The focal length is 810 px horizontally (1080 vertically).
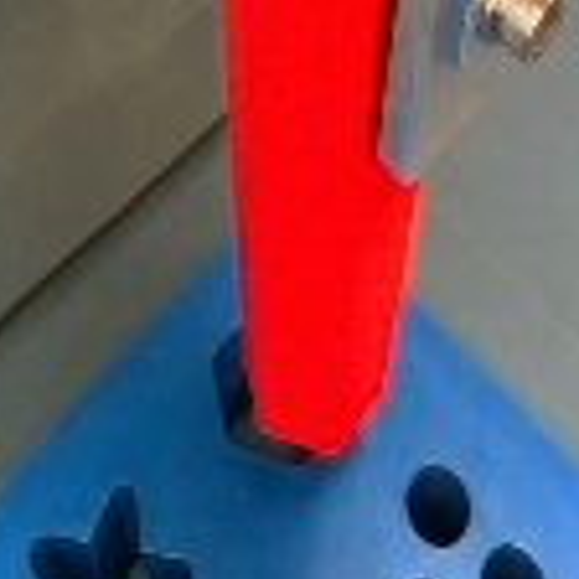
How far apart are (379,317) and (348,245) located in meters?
0.029

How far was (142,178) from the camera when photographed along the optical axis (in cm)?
33.4

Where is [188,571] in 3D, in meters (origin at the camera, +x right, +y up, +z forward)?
(-0.028, -0.059, 0.232)

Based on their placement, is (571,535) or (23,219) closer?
(571,535)

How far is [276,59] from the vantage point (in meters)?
0.145

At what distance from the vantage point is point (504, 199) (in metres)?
0.349

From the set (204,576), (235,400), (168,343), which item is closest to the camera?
(204,576)

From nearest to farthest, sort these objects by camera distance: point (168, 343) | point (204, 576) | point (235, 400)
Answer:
1. point (204, 576)
2. point (168, 343)
3. point (235, 400)

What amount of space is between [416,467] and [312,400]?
0.054 metres

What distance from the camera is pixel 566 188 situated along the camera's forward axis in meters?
0.352

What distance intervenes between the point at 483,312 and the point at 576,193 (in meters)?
0.066

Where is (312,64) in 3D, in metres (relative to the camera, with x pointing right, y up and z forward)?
(0.004, 0.030, 0.143)

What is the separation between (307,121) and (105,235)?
7.81 inches

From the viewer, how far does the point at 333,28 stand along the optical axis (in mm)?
136

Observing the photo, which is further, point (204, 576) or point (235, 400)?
point (235, 400)

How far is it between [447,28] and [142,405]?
0.156m

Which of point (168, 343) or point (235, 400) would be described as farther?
point (235, 400)

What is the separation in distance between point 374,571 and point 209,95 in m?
0.179

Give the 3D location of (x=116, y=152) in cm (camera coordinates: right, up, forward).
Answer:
(-7.0, 4.2, 32.7)

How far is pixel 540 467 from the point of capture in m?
0.245

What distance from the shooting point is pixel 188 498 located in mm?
238

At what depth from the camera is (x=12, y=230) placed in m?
0.306

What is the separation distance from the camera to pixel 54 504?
23.6cm
